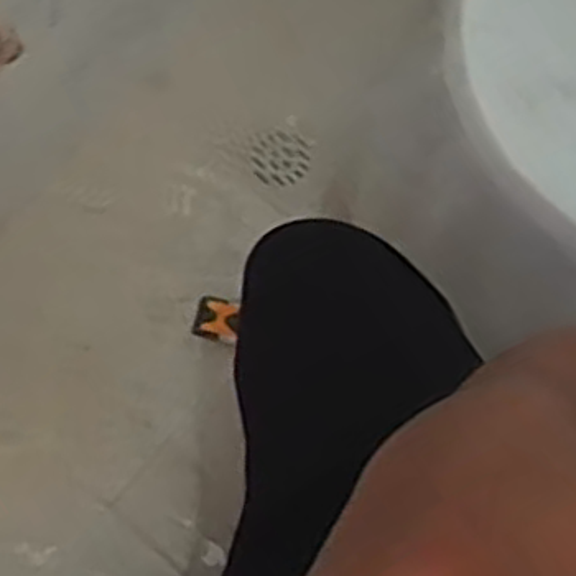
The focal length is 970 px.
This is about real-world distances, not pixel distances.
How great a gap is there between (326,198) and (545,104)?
16.23 inches

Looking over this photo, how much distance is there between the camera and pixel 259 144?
104.1cm

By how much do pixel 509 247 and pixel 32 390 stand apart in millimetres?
480

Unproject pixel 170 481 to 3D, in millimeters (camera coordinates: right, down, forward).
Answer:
(-111, 180, 931)

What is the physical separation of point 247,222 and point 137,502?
0.977 ft

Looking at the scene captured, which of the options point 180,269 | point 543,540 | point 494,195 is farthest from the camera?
point 180,269

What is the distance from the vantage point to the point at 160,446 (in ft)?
3.083

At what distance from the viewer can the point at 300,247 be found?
74.3 cm

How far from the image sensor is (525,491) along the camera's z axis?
0.194m

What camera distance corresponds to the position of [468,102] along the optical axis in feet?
2.069

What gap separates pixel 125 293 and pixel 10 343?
12.2 centimetres

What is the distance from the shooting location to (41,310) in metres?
0.940

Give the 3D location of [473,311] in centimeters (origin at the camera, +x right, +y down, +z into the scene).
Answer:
(13.7, 1.6, 74.7)

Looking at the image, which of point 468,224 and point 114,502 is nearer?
point 468,224

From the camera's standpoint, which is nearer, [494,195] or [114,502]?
[494,195]

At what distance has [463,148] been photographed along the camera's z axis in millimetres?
650

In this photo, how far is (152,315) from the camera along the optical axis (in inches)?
38.20

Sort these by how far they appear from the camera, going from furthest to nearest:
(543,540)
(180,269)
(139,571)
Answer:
(180,269) > (139,571) > (543,540)

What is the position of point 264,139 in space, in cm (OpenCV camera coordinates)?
(-2.6, -16.1, 104.2)

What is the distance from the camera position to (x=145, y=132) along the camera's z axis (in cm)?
99.8

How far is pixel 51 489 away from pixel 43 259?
21.8cm

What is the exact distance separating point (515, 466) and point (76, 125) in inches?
32.52

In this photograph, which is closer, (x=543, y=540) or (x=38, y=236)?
(x=543, y=540)
